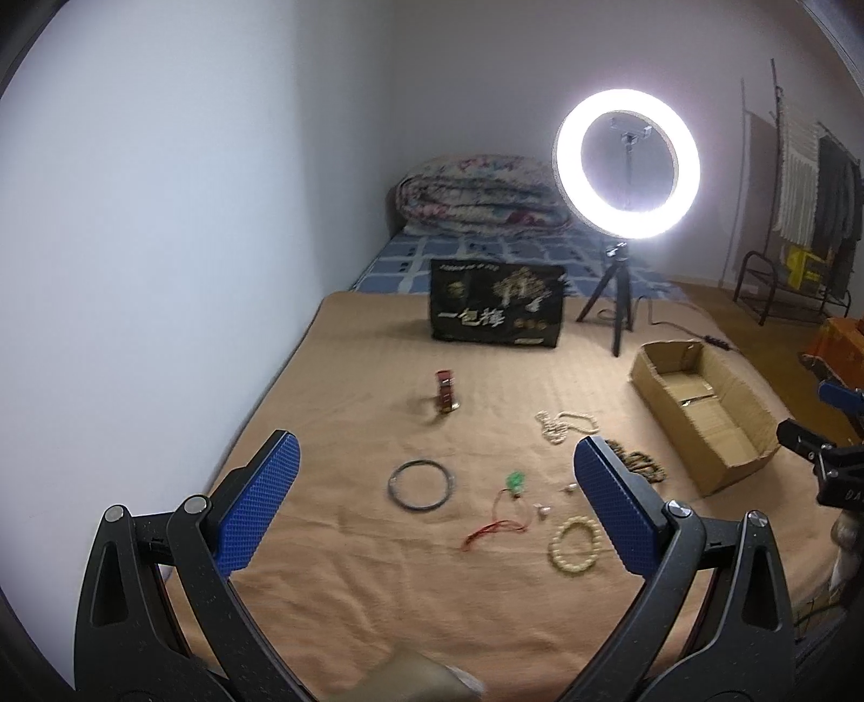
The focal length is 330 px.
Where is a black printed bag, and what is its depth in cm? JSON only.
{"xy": [497, 302], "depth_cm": 56.4}
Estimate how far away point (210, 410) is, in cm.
36.3
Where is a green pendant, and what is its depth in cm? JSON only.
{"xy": [505, 505], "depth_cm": 32.2}
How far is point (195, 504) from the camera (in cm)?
6.3
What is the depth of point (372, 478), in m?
0.36
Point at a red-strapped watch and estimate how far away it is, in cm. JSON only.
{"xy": [445, 393], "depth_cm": 42.4}
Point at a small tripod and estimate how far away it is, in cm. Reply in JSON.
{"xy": [620, 275], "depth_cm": 53.2}
